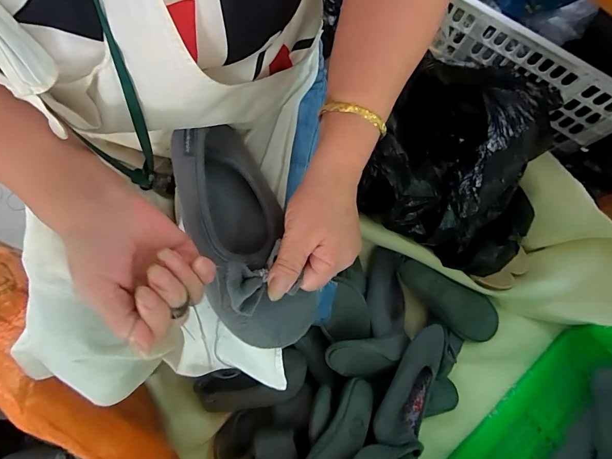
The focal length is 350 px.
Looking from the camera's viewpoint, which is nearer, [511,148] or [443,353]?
[511,148]

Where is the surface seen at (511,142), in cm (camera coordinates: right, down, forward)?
(31.8, -13.5, 57.2)

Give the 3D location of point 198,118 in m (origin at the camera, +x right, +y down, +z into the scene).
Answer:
(-0.088, -0.090, 0.283)

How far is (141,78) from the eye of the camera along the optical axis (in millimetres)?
229

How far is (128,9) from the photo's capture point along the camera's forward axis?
0.578 feet

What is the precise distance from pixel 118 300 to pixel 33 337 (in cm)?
21.6

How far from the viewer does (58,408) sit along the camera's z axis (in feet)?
1.439

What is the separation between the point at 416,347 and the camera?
0.712m

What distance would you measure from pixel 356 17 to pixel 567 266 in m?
0.761

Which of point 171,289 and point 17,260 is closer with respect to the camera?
point 171,289

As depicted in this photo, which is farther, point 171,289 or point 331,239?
point 331,239

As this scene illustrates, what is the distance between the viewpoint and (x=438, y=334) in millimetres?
731

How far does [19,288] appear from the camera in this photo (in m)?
0.509

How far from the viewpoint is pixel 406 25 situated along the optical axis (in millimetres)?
279

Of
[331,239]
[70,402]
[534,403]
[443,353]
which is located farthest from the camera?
[534,403]

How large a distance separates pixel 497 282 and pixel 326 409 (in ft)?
1.402

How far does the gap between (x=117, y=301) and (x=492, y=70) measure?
77.3 cm

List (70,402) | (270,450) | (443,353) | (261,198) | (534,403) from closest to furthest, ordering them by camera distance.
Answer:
(261,198) → (70,402) → (270,450) → (443,353) → (534,403)

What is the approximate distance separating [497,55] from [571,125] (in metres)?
0.224

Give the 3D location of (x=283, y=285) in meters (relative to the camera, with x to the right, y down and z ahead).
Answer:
(-0.020, 0.047, 0.297)

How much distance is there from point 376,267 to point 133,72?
2.116 feet

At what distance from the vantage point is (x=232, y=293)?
0.288 metres

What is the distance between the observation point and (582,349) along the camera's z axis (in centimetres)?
80.6
